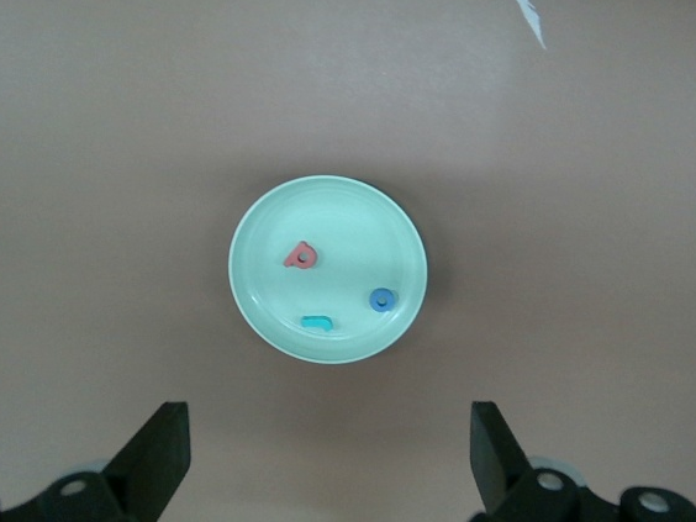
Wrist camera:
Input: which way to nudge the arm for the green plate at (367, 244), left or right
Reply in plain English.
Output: My answer: right.
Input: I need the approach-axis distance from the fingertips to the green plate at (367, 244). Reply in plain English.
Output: 33.2 cm along the approach axis.
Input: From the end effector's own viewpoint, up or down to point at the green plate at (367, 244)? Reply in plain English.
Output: Up in the wrist-cam view.
